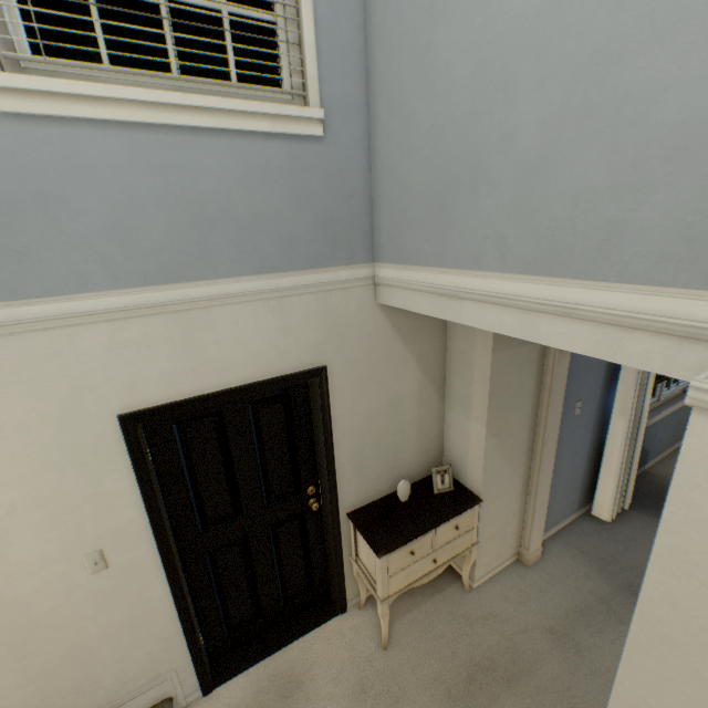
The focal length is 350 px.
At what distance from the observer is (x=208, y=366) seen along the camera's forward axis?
1883 millimetres

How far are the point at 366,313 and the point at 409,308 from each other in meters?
0.37

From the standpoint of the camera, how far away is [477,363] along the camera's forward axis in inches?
97.3

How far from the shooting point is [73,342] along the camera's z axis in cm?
157

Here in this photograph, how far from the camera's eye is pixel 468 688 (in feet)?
7.81

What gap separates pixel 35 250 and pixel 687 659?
233cm

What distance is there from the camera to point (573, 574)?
10.2ft

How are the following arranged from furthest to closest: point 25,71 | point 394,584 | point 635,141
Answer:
point 394,584 > point 25,71 > point 635,141

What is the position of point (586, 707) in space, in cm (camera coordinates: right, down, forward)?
(148, 225, 226)

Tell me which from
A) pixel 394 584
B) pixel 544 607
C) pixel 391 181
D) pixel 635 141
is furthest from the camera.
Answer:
pixel 544 607

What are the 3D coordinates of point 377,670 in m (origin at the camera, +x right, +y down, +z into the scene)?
(0.17, 2.24, 2.50)

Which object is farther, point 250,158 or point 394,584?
point 394,584

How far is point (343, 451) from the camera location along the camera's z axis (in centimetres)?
248

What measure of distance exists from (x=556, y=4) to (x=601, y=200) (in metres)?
0.60

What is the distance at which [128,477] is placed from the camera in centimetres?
183

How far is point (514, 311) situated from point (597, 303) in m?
0.31

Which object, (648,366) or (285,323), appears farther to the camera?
(285,323)

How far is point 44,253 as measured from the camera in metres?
1.45

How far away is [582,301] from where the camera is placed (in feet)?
3.85

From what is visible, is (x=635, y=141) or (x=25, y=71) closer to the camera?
(x=635, y=141)

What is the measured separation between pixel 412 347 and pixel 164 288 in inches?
62.9

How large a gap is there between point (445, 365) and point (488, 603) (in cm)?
200

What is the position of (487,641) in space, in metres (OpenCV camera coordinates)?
(1.00, 2.15, 2.65)
